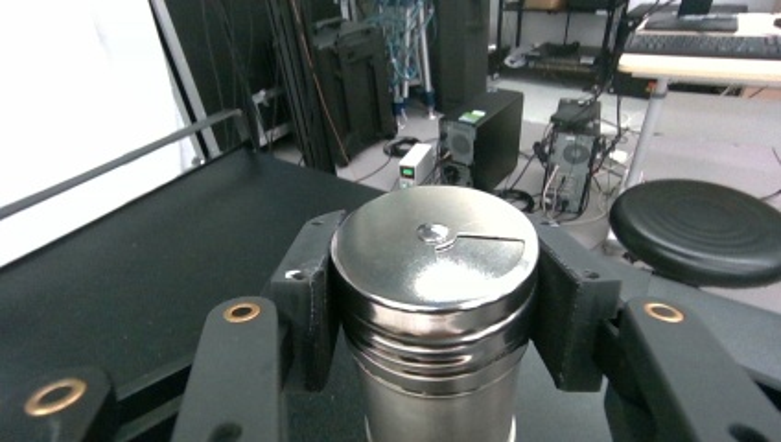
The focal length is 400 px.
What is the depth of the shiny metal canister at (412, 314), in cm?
7.8
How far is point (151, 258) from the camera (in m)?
0.227
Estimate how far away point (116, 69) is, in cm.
141.8
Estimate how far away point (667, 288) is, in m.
0.179
